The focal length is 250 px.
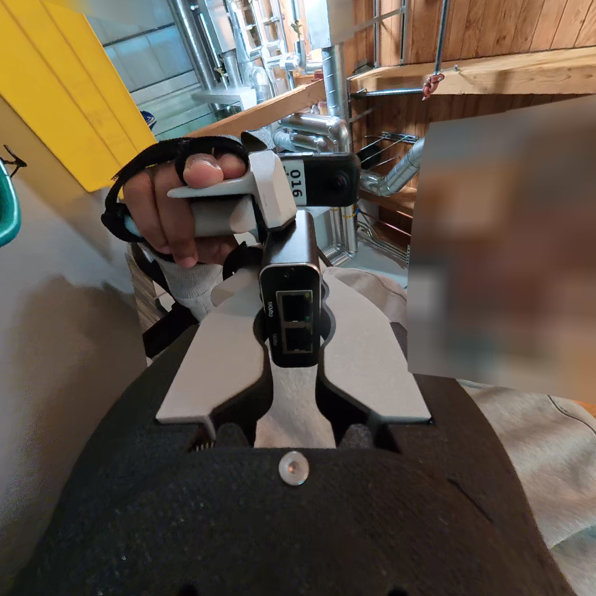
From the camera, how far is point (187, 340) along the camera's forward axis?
3.39 inches

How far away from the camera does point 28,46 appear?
0.218m

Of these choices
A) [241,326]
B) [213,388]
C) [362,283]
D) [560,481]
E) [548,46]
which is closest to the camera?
[213,388]

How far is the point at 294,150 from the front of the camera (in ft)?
11.184

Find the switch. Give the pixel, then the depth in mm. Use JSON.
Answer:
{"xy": [291, 319], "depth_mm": 97}

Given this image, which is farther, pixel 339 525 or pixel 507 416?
pixel 507 416

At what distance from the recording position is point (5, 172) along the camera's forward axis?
0.426 feet

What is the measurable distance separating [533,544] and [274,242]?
0.100m

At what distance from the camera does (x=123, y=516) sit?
44mm

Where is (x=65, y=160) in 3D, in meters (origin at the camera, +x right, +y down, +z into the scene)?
(-0.257, -0.152, 0.276)

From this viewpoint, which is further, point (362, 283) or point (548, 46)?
point (548, 46)

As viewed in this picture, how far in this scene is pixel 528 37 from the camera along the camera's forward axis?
1.746 m

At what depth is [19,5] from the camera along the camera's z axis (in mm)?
204

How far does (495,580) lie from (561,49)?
2.890 metres

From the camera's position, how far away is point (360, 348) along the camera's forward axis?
8.3 cm

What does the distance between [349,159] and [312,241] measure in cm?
15.0

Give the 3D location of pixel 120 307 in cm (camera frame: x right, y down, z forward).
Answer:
(-14.3, 0.8, 20.1)

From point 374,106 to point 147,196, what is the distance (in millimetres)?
3551
